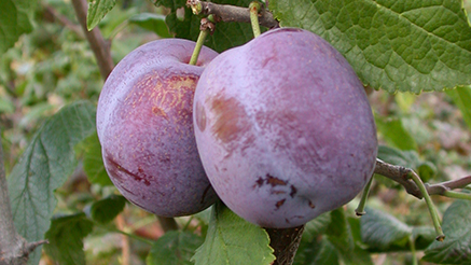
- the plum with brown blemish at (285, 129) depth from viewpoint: 190 millimetres
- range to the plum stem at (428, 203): 229 millimetres
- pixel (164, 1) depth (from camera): 270 millimetres
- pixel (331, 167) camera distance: 192 millimetres
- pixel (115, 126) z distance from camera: 216 millimetres
